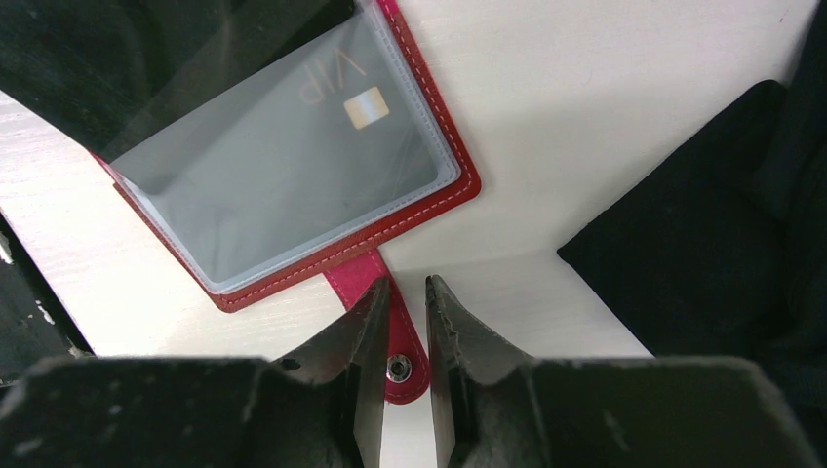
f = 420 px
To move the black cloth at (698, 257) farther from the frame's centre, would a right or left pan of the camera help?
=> left
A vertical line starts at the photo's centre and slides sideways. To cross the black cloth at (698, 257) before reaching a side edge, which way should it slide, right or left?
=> right
